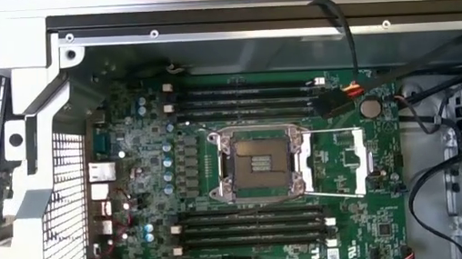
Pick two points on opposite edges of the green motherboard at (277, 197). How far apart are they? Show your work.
Physical size ~ 28.9 cm
Edges: (112, 203), (401, 193)
Size in pixels = sqrt((401 - 112)**2 + (203 - 193)**2) = 289 px
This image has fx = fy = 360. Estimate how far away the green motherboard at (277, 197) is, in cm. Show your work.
Depth = focal length * physical size / size in pixels = 360 * 28.9 / 289 = 36.0 cm
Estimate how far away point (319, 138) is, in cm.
36.1
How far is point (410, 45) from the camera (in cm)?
25.4
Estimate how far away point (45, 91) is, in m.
0.216
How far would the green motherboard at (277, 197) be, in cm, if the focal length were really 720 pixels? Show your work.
Depth = focal length * physical size / size in pixels = 720 * 28.9 / 289 = 72.0 cm
